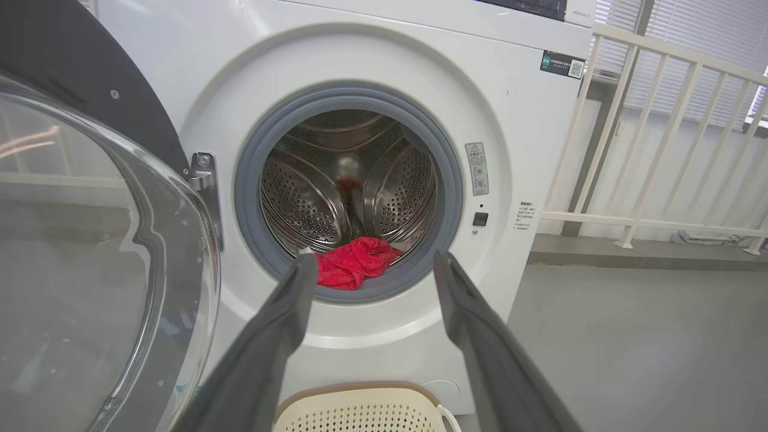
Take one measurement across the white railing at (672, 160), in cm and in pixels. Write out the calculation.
Real span ≈ 82.2 cm
Edges: (654, 227), (702, 55)
Apparent span = sqrt((702 - 654)^2 + (227 - 55)^2) = 179 px
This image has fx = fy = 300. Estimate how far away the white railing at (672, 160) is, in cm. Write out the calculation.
Distance = focal length * real span / apparent span = 300 * 82.2 / 179 = 137.8 cm
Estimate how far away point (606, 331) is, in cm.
94.1
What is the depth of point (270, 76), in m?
0.340
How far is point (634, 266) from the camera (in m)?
1.412
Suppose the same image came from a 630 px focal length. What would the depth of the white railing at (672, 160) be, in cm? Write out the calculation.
Distance = focal length * real span / apparent span = 630 * 82.2 / 179 = 289.3 cm
